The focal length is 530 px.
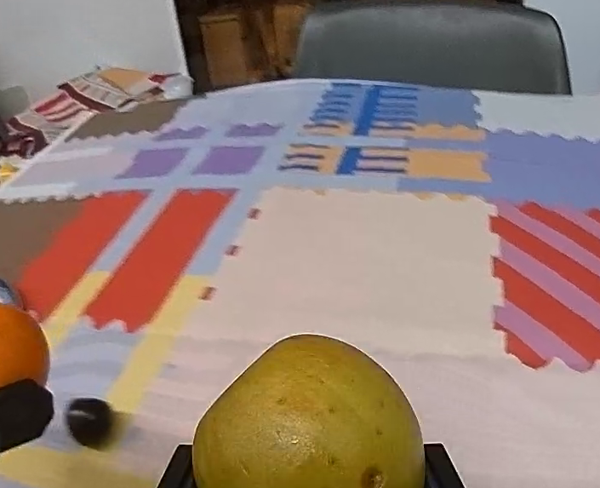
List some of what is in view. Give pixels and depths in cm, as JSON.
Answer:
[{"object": "small dark fruit", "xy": [88, 418], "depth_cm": 24.5}, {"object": "yellow-green pear", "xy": [306, 462], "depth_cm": 8.4}]

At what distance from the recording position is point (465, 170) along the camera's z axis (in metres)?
0.448

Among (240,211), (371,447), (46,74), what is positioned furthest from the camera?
(46,74)

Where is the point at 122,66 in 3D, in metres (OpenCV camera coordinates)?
(-0.619, -0.640, 1.707)

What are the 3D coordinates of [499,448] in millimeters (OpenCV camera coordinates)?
(96, 96, 225)

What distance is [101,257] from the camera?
0.402m

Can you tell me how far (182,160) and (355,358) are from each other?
467 millimetres

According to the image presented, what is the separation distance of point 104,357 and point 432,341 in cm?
20.1

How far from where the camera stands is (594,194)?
1.317ft

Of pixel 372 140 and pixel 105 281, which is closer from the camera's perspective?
pixel 105 281

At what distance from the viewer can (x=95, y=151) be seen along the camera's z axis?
60.3 centimetres

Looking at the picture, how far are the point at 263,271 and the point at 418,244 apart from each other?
0.110 meters

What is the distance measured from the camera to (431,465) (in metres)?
0.100

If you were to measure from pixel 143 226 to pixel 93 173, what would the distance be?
0.162m

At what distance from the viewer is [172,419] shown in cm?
26.4

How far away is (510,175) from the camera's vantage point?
43.5 cm

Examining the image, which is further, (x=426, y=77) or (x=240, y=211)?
(x=426, y=77)

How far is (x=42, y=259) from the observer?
16.43 inches
